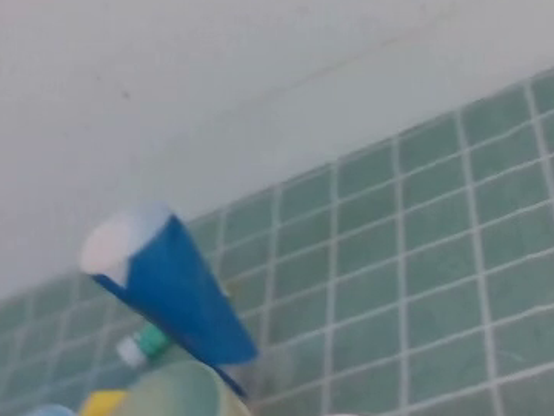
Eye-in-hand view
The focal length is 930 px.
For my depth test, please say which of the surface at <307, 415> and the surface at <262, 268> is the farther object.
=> The surface at <262, 268>.
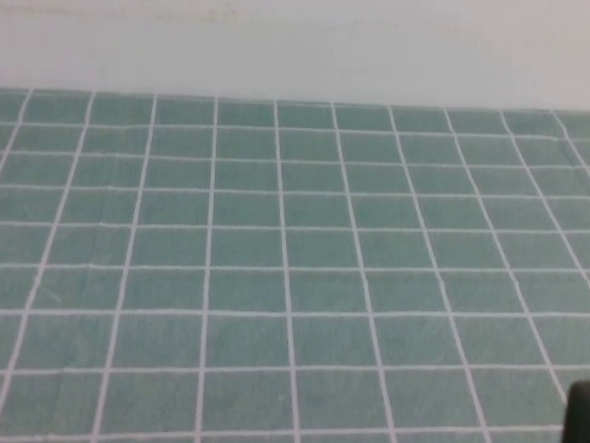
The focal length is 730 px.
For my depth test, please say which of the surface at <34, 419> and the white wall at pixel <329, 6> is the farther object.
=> The white wall at pixel <329, 6>.
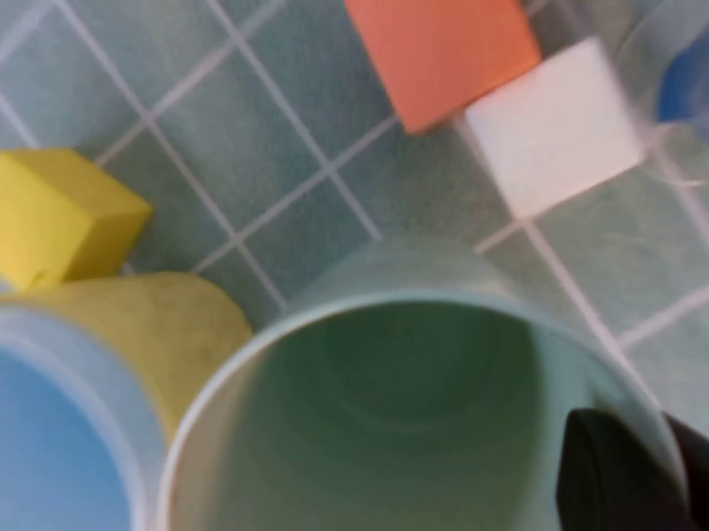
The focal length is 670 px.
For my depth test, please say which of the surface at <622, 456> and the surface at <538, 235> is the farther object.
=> The surface at <538, 235>.
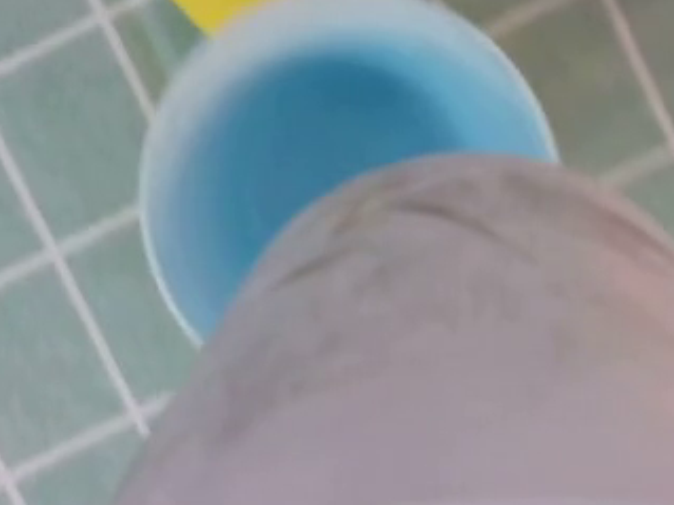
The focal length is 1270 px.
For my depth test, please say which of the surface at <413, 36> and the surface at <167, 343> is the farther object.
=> The surface at <167, 343>.
